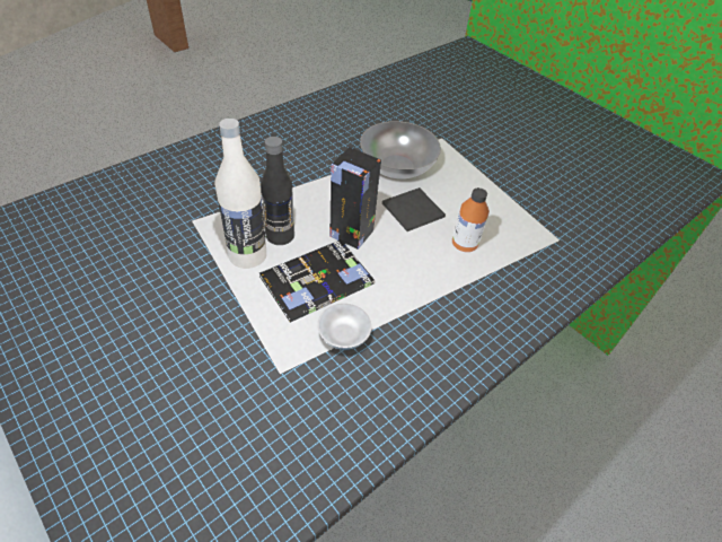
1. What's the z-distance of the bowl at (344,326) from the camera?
About 37.4 inches.
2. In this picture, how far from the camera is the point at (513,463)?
About 64.9 inches.
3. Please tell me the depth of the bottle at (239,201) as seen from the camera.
About 35.6 inches.
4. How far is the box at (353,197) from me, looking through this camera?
About 38.9 inches.
